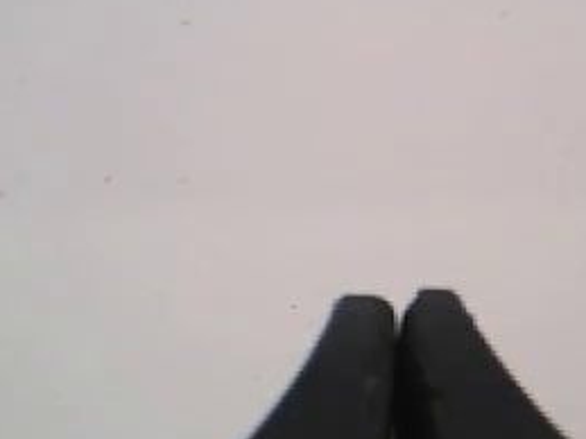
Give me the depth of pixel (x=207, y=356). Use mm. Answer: Its depth is about 384mm.
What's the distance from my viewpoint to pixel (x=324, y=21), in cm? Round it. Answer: Roughly 57cm.
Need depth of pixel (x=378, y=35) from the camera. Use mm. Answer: 561mm.
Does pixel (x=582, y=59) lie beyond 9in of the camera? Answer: Yep.
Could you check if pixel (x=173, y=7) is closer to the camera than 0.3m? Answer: Nope.
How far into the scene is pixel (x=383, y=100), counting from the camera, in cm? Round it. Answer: About 51cm from the camera.
